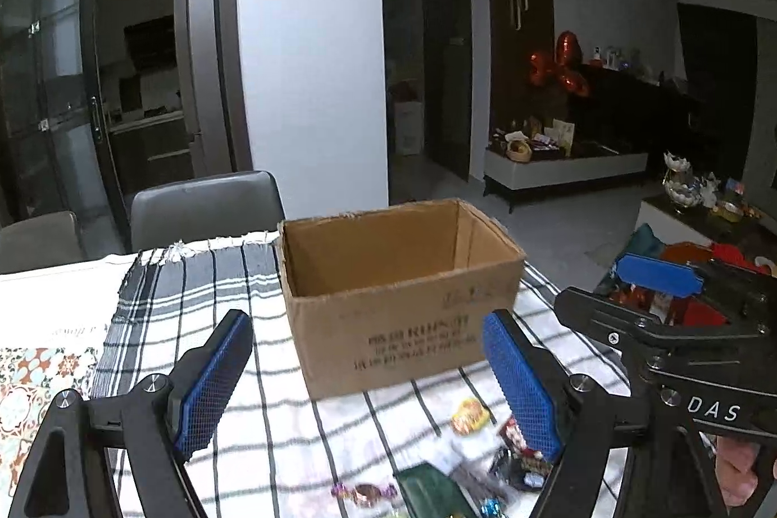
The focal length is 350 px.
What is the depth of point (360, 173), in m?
1.55
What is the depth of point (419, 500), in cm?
22.3
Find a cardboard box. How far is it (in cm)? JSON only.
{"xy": [388, 294], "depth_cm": 28.5}
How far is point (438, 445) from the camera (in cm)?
26.2
